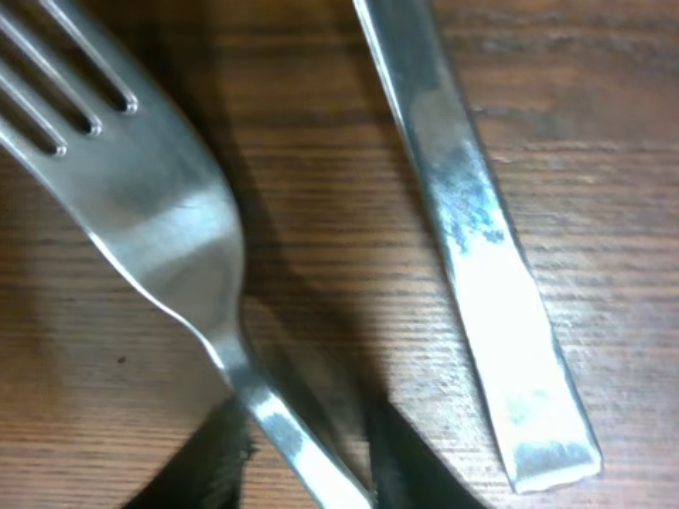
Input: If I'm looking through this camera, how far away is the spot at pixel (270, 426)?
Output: Around 92 millimeters
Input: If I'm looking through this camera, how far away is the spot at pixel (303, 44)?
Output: Around 69 millimeters
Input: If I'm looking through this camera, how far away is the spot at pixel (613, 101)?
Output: Around 74 millimeters
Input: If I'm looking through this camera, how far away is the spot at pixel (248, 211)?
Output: Around 79 millimeters
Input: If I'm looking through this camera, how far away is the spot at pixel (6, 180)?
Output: Around 75 millimeters
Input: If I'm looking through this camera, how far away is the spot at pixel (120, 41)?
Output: Around 66 millimeters
